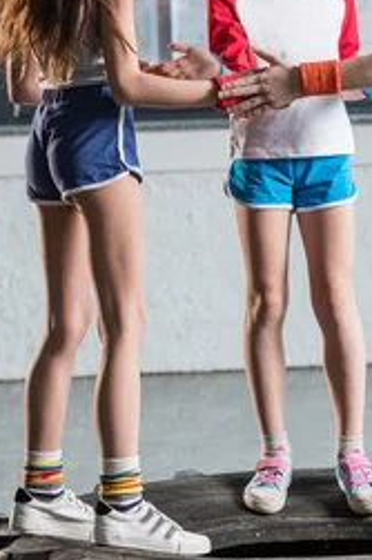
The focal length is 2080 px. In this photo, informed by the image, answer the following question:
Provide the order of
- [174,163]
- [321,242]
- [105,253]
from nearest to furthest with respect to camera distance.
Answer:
[105,253]
[321,242]
[174,163]

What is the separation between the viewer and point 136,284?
124 inches

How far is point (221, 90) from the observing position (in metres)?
3.19

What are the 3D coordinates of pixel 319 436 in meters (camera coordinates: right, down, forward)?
(0.39, 0.46, 6.08)

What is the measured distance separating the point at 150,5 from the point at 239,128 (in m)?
4.09

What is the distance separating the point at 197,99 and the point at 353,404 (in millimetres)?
752

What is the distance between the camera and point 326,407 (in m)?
6.66

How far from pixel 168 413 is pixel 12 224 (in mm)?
1250

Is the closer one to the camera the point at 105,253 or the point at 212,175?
the point at 105,253

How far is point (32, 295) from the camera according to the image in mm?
7573

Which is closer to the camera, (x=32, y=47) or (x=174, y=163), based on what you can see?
(x=32, y=47)

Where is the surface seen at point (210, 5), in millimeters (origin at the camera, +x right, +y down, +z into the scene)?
(44, -494, 3751)

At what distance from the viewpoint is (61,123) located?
10.5 feet

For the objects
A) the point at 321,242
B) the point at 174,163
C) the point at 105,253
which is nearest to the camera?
the point at 105,253

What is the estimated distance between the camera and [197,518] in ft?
11.2

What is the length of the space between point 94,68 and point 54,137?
0.12 meters

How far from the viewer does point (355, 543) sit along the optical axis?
3400 mm

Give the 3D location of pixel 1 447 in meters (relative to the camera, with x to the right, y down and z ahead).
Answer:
(-0.54, 0.49, 6.08)

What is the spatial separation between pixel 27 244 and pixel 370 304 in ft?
4.15

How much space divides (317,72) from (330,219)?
0.59 m

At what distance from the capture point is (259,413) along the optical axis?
12.0 ft

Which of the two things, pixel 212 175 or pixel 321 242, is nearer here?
pixel 321 242

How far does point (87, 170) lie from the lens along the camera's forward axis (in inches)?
123
